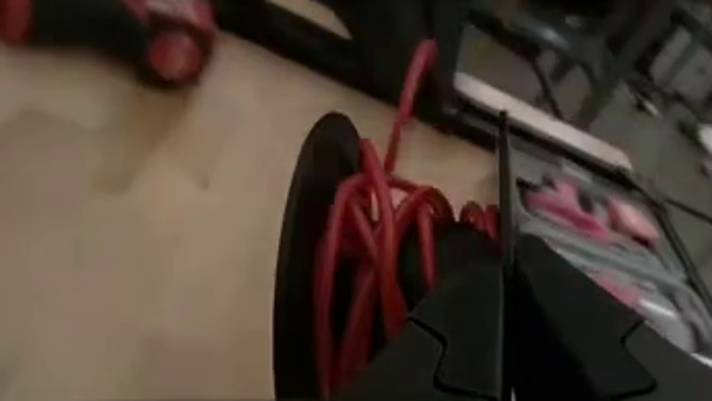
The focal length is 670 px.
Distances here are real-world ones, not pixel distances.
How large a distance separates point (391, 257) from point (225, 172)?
1.326 ft

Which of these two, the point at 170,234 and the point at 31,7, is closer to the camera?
the point at 170,234

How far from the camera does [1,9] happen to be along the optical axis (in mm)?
487

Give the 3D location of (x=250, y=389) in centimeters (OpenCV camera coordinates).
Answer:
(-5.3, 9.8, 36.8)

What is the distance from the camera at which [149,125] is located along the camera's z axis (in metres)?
0.50

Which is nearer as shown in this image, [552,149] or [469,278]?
[469,278]

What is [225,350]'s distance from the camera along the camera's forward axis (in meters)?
0.38

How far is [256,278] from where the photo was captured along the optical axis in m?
0.43

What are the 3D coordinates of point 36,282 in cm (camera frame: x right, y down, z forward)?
(-16.0, 4.0, 36.4)

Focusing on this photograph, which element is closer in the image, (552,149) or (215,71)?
(215,71)

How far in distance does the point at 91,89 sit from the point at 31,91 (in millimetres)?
41

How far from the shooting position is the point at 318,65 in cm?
67.8

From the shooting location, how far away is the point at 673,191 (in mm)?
3104

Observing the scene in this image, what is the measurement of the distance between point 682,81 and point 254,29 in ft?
13.49

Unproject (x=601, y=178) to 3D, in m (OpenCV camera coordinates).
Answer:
(0.284, -0.025, 0.746)

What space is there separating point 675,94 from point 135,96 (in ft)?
14.03

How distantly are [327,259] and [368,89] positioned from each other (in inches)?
23.39

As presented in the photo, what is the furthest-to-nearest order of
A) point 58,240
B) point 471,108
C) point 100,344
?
point 471,108 → point 58,240 → point 100,344

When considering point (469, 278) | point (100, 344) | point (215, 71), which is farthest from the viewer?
point (215, 71)

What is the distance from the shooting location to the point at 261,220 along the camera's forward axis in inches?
18.63

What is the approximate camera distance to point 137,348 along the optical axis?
14.11 inches

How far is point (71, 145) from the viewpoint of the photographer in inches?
17.65

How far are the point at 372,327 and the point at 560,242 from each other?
0.52 metres
